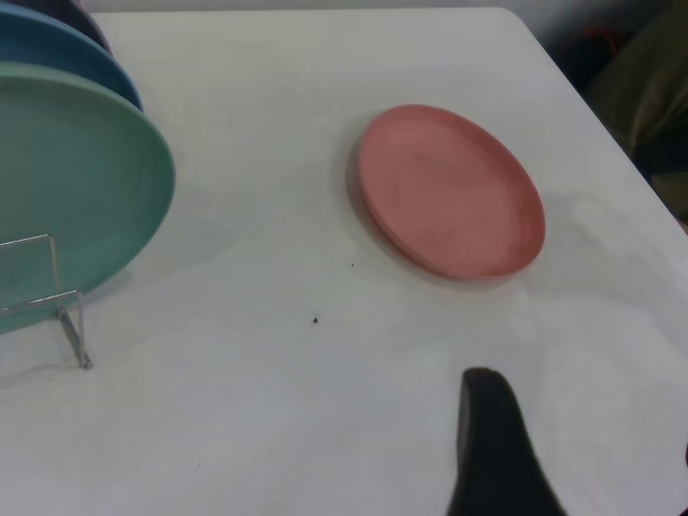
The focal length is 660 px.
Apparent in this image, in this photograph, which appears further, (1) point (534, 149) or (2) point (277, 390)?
(1) point (534, 149)

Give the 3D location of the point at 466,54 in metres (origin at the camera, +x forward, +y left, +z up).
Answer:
(0.774, -0.134, 0.248)

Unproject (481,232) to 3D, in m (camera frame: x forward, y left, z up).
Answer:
(0.598, -0.118, 0.030)

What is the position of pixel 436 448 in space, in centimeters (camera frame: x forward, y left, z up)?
(45.7, -5.9, -12.7)

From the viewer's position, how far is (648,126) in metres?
1.241

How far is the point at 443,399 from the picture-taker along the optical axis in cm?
48.3

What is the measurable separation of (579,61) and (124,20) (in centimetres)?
95.0

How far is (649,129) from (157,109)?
1012 millimetres

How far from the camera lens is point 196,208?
48.8 centimetres

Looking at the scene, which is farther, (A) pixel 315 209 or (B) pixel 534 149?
(B) pixel 534 149

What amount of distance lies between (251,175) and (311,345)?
6.25 inches

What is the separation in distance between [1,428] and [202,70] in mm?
355

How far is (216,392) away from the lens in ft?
1.356

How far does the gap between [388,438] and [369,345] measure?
0.224 ft

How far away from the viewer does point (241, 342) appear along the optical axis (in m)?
0.437

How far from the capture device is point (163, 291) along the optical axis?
433 mm

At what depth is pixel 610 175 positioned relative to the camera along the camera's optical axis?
0.755 meters

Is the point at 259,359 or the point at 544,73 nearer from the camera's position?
the point at 259,359

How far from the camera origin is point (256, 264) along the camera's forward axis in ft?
1.553

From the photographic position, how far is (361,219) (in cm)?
54.9

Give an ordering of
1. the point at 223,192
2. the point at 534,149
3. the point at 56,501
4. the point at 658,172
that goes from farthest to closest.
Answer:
the point at 658,172, the point at 534,149, the point at 223,192, the point at 56,501

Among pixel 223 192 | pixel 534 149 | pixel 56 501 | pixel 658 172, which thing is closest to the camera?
pixel 56 501

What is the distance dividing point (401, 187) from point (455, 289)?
105 millimetres
